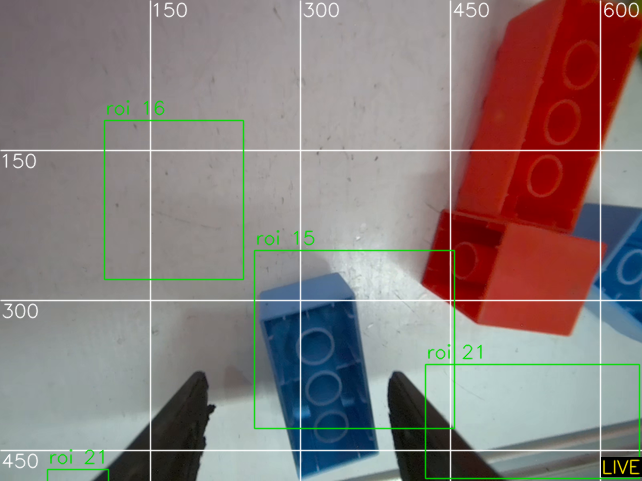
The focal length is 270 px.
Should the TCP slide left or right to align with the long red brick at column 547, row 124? right
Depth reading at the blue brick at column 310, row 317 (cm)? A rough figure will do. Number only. 9
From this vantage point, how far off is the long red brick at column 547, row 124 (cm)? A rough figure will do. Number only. 9
